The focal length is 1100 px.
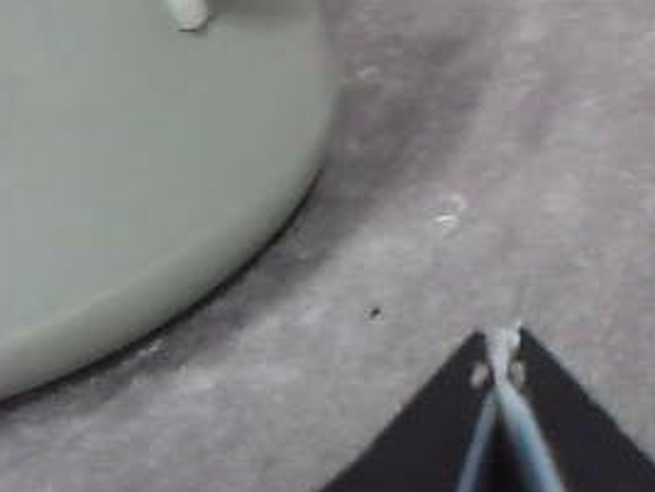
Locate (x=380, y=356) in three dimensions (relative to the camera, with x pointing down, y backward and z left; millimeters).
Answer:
(33, -333, -16)

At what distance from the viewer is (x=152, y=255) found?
33.3 cm

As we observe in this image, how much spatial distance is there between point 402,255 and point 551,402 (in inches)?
10.29

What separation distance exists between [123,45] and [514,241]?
13.7cm

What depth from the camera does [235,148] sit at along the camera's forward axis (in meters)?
0.342

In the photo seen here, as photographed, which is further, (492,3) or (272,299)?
(492,3)

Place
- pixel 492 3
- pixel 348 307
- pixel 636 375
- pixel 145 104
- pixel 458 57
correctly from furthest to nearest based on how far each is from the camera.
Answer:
pixel 492 3, pixel 458 57, pixel 348 307, pixel 145 104, pixel 636 375

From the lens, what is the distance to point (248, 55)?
1.111ft

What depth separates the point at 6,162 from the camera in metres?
0.303

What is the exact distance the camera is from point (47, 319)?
32.6 centimetres

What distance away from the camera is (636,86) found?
0.414m

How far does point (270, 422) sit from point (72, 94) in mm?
106

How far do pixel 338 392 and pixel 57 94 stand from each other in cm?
11.3

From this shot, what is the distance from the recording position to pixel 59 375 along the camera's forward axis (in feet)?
1.146

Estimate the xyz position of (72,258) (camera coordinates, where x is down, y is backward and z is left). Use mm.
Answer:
(3, -321, 69)

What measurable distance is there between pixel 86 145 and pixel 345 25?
247 millimetres

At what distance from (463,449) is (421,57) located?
0.398 m

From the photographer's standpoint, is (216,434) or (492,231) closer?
(216,434)

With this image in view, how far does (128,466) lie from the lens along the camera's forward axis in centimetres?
32.7

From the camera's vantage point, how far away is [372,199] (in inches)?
15.87

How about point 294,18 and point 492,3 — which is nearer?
point 294,18

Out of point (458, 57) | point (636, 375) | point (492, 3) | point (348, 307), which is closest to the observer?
point (636, 375)

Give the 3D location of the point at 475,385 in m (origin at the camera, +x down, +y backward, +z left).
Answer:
(0.014, -0.112, -0.015)
